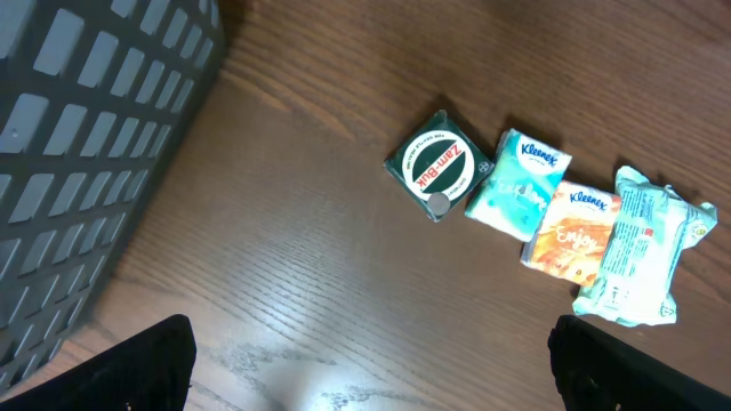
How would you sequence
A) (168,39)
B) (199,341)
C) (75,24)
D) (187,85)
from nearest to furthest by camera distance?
(75,24), (168,39), (187,85), (199,341)

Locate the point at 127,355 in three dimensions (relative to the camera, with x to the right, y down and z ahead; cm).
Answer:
(-4.9, 3.0, 7.5)

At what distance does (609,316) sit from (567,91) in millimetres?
186

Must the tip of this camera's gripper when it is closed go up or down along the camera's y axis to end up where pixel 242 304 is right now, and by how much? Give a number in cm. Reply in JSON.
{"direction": "down", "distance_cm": 5.1}

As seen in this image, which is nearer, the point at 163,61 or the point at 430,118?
the point at 163,61

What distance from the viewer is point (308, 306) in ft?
1.046

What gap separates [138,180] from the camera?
0.265 m

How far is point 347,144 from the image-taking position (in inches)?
12.21

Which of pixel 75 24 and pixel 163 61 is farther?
pixel 163 61

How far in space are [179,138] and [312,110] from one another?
0.364 ft

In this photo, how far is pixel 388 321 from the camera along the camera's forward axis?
31.9 cm

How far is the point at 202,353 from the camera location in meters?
0.323

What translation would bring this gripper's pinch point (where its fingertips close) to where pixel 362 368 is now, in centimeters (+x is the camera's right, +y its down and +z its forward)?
(-0.4, 10.7, 22.6)

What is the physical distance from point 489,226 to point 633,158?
0.435 ft

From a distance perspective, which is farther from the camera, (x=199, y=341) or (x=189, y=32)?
(x=199, y=341)

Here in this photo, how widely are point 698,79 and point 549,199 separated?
0.551 ft

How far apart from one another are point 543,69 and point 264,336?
32.6 cm

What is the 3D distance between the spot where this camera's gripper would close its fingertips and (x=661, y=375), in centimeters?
6.1

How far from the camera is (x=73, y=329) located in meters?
0.311

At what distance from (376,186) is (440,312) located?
4.75 inches

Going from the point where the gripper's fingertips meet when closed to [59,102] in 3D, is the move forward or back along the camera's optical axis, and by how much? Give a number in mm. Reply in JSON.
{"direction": "forward", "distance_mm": 63}

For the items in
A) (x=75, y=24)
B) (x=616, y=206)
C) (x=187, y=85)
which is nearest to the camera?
(x=75, y=24)

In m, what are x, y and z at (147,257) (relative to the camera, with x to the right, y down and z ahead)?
(-0.191, 0.044, 0.319)

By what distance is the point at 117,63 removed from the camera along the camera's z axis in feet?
0.589

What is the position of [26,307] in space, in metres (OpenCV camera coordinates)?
(-0.203, 0.060, 0.219)

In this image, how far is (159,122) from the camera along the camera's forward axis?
24.8 cm

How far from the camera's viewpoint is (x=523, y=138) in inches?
11.04
